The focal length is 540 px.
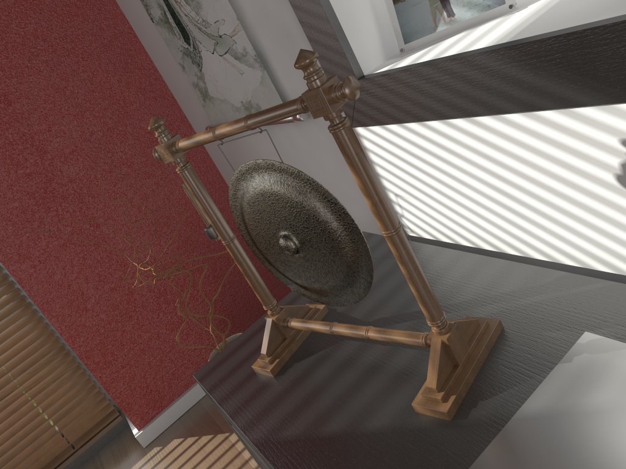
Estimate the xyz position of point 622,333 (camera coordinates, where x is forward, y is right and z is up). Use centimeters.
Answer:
(71, 40, -13)

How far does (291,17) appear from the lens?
112 cm

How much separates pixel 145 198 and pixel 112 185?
129 millimetres

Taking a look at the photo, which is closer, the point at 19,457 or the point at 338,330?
the point at 338,330

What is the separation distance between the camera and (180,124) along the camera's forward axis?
2.08 metres

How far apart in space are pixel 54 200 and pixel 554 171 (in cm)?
167

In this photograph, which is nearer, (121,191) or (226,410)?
(226,410)

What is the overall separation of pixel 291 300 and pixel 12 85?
1.28m

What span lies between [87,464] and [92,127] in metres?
1.38

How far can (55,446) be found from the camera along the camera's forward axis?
2.17m

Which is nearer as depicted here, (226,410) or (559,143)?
(559,143)

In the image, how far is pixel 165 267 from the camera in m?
2.12

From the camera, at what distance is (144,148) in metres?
2.03

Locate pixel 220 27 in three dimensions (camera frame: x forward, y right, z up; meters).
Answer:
(1.36, -0.23, 0.52)

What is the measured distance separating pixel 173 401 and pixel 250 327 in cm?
117

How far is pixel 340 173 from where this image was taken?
4.53 feet

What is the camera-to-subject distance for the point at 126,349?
6.84 feet

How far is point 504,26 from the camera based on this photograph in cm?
83

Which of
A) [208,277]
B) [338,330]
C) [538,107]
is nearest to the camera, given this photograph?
[538,107]

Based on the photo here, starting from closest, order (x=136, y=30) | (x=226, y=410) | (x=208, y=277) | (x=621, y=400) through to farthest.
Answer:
(x=621, y=400) < (x=226, y=410) < (x=136, y=30) < (x=208, y=277)

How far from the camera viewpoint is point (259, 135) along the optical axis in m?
1.64

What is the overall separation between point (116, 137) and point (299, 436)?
1487 mm

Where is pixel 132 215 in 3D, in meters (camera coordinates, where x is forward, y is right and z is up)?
(2.04, -0.68, 0.07)
